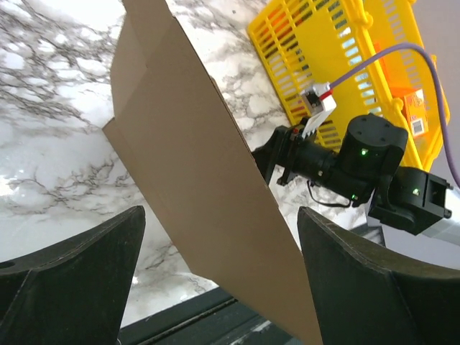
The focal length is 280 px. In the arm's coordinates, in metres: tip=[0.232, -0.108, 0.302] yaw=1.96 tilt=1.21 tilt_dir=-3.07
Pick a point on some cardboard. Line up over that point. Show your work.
Cardboard: pixel (173, 132)
Going straight down, the gripper lands at: (87, 226)
Error right in the image ≈ 0.005 m
Error up in the image ≈ 0.066 m
Image right, in the arm's axes = (cos(yaw), sin(yaw)) = (cos(1.96), sin(1.96)) = (-0.379, 0.925)
Image up, in the arm's axes = (-sin(yaw), cos(yaw)) = (-0.925, -0.379)
Move = error right × image right + error up × image up = 0.005 × (-0.379, 0.925) + 0.066 × (-0.925, -0.379) = (-0.063, -0.020) m
Goal = tip + move = (0.232, -0.108) + (-0.063, -0.020) = (0.169, -0.128) m
Length of the move = √((-0.063)² + (-0.020)²) = 0.066 m
Lined up already (within 0.02 m)? 0.066 ≥ 0.02, so no
